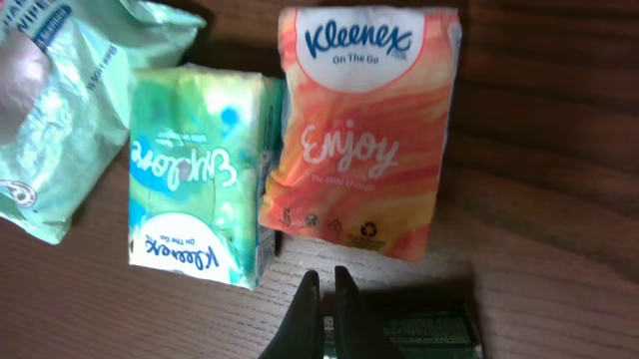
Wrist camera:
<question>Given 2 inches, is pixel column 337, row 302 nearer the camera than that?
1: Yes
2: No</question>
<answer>2</answer>
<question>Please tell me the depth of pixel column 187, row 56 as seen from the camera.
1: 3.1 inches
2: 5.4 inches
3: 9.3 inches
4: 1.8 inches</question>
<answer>2</answer>
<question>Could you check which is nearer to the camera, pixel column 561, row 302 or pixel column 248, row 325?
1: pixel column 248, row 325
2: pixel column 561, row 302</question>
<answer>2</answer>
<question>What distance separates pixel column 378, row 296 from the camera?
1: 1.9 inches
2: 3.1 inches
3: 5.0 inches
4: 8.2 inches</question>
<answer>3</answer>
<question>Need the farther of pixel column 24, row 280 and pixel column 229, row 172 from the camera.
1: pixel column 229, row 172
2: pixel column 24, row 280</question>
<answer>2</answer>
